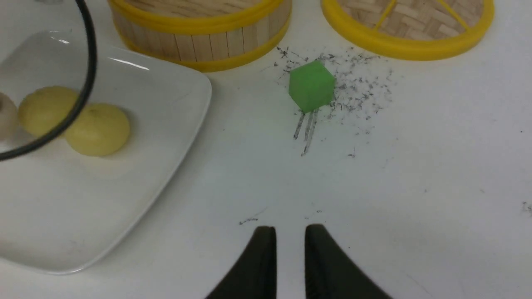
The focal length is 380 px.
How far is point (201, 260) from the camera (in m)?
0.308
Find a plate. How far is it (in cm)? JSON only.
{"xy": [76, 198], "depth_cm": 32.9}
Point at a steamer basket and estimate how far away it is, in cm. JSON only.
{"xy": [208, 34], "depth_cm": 39.2}
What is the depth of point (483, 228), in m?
0.330
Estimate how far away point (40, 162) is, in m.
0.349
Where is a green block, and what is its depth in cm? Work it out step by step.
Location: (311, 90)
Endpoints: (290, 95), (333, 76)
Size in pixels = √((333 − 290)² + (95 − 76)²) = 47 px
Actual size ≈ 5.1 cm
Distance from the camera = focal length × actual size / size in pixels = 380 × 5.1 / 47 = 41.2 cm
